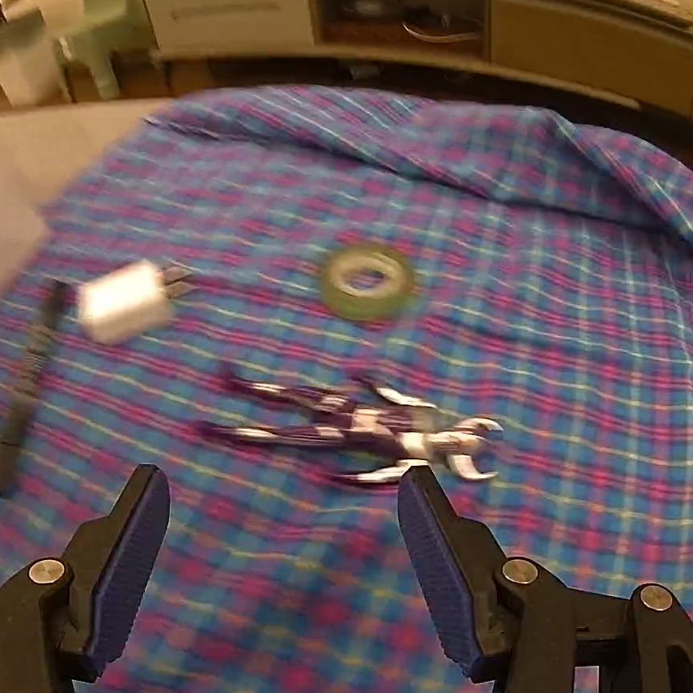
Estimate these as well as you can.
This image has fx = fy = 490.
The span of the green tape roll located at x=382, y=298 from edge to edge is 2.0 inches.
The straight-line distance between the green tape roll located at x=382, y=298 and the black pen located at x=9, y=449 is 8.0 inches.
